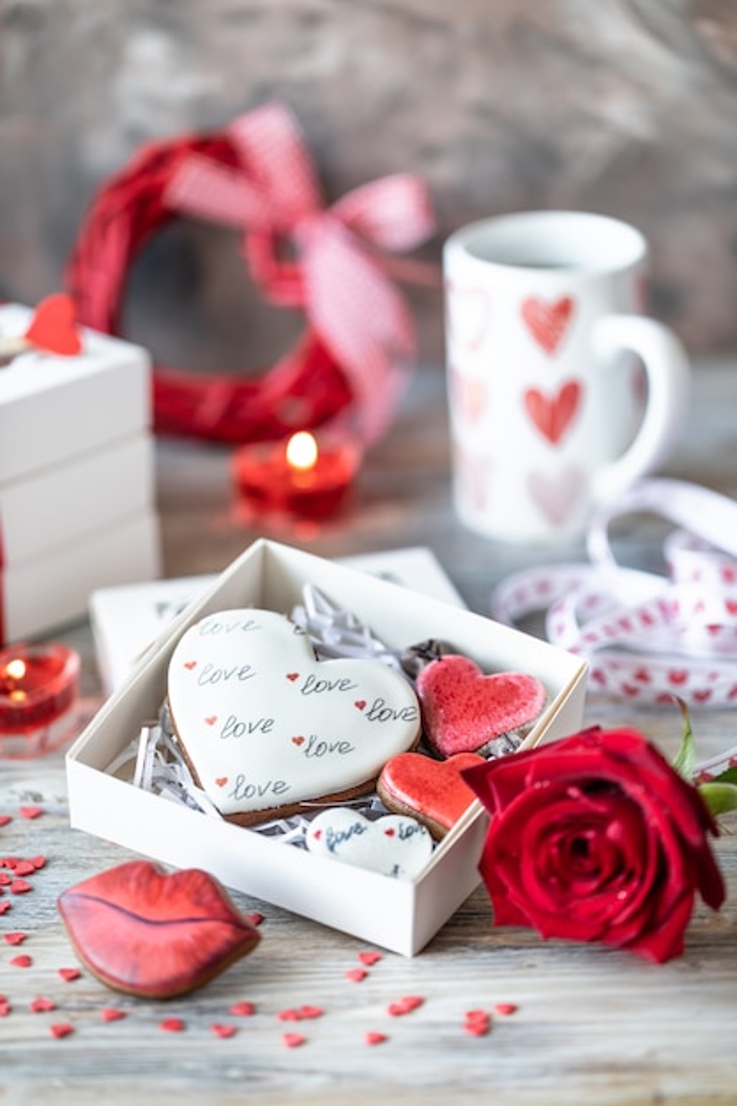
<question>Estimate the camera's range to the white mug.</question>
<answer>104.5 cm</answer>
<question>how far apart the checkered red ribbon bow seen at (319, 246) and the white gift box seen at (276, 857)</question>
<answer>41.9 cm</answer>
<question>how about the heart-shaped cookie seen at (281, 716), is it farther than 40 cm from the camera
Reply YES or NO.</question>
<answer>YES</answer>
